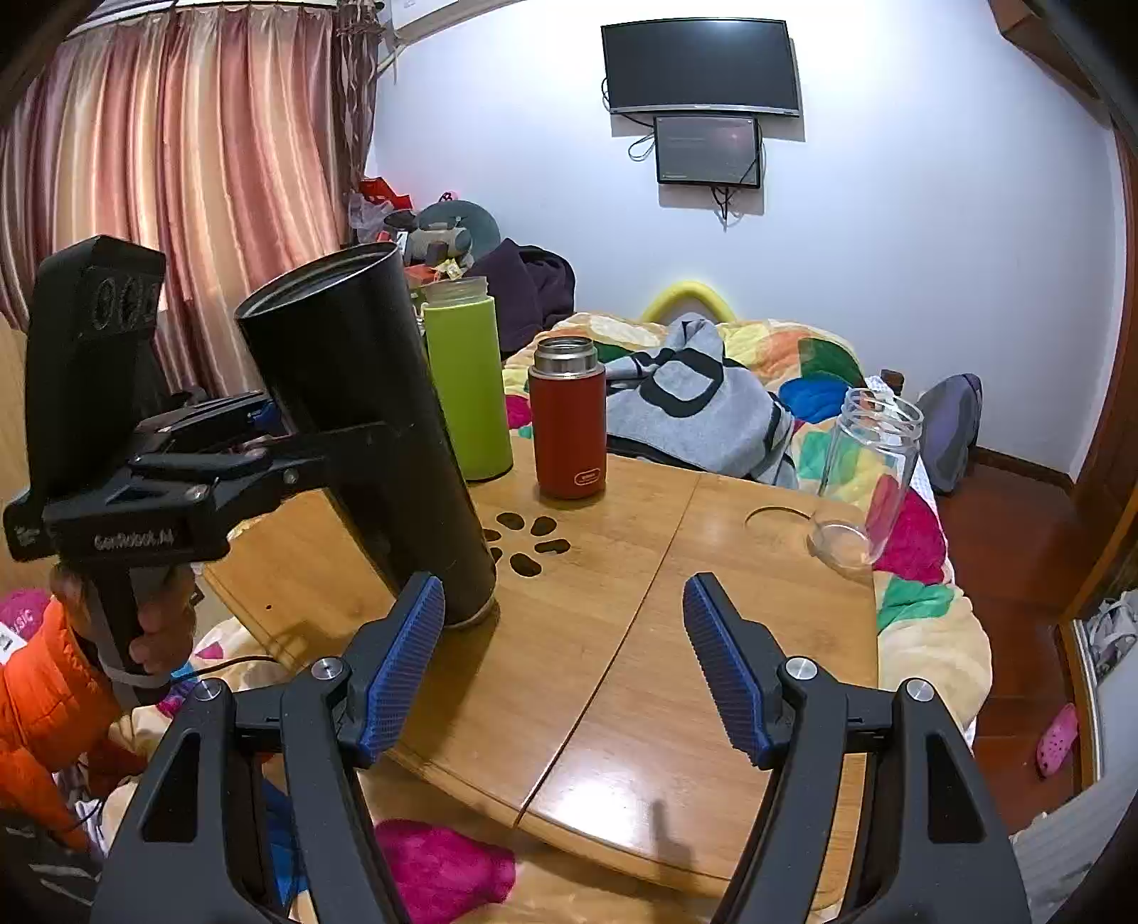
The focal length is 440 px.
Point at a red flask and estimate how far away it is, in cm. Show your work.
Position in the image: (570, 427)
Edges: (532, 419), (605, 418)
Size in pixels = sqrt((605 - 532)**2 + (419 - 418)**2) = 73 px
Physical size ~ 5.7 cm
Distance from the camera = focal length * physical size / size in pixels = 440 * 5.7 / 73 = 34.4 cm
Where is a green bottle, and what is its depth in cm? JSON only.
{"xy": [466, 384], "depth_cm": 35.8}
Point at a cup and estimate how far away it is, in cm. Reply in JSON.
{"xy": [370, 344], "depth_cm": 12.7}
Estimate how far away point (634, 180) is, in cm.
145.0
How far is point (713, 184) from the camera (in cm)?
130.0
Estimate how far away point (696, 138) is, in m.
1.201
